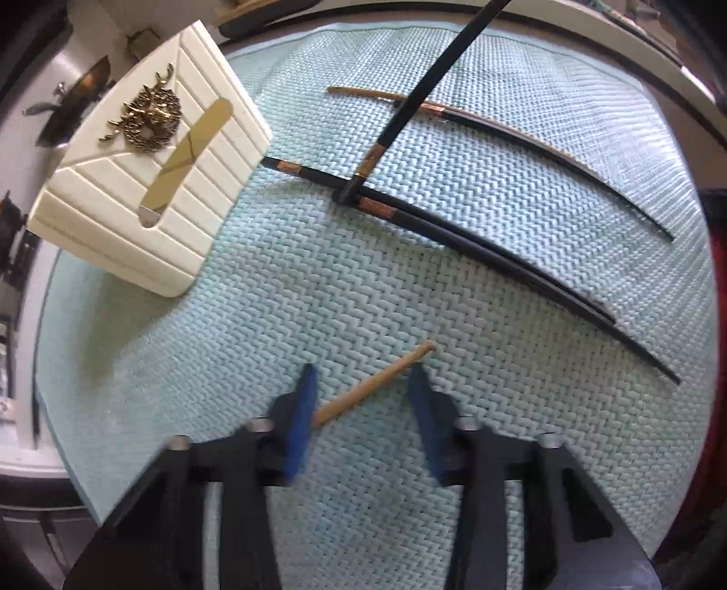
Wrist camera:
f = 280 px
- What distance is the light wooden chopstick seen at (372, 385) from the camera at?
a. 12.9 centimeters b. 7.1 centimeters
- a
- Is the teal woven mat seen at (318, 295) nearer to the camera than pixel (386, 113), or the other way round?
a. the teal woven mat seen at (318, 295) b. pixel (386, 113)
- a
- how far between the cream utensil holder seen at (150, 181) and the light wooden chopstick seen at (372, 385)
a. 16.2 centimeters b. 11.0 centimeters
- a
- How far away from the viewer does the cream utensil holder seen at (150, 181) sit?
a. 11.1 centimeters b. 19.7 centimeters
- a
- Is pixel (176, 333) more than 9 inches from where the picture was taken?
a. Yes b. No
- b
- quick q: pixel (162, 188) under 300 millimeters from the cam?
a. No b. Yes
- b
